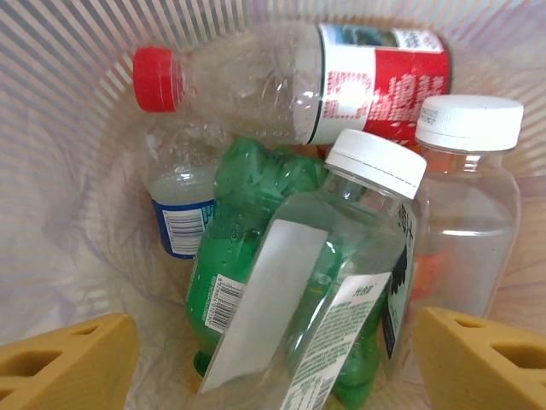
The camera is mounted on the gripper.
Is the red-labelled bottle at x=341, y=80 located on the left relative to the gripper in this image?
No
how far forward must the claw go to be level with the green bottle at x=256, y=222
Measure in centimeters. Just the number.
8
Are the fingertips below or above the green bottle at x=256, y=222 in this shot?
Below
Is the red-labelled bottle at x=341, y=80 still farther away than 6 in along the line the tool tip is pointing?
No
